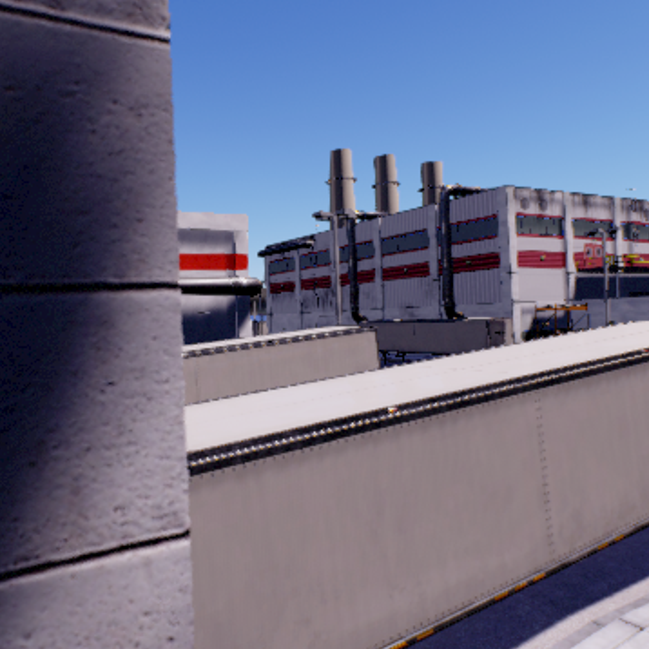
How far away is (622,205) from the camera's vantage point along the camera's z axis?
62.8m

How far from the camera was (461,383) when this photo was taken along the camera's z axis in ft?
27.9

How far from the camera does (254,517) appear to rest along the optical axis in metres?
6.01

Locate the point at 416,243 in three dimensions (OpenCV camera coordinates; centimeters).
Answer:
(900, -836, 6105)

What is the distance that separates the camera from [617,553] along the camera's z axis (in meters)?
12.0

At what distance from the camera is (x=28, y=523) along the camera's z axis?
1.34 feet

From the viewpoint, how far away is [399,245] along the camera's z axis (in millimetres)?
62931

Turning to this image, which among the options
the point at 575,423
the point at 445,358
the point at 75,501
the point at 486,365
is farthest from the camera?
the point at 445,358

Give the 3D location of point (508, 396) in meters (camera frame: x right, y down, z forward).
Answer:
(2.44, 0.96, 8.37)

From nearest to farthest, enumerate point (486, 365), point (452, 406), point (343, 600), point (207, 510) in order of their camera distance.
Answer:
point (207, 510) → point (343, 600) → point (452, 406) → point (486, 365)

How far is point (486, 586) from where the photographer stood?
8062 mm

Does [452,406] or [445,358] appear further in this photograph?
[445,358]

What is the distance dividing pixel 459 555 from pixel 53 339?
8.13 m

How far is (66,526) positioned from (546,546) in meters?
9.46

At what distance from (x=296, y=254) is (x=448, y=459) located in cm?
7148

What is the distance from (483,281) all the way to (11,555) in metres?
56.2

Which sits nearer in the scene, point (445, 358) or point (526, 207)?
point (445, 358)

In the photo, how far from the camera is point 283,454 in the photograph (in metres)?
6.23

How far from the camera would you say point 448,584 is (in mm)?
7654

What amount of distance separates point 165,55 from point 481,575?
28.1ft

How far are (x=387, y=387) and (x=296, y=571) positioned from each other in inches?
125

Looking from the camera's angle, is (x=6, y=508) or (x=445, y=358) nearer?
(x=6, y=508)

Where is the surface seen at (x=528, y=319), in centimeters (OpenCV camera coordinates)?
(1740, -50, 5372)
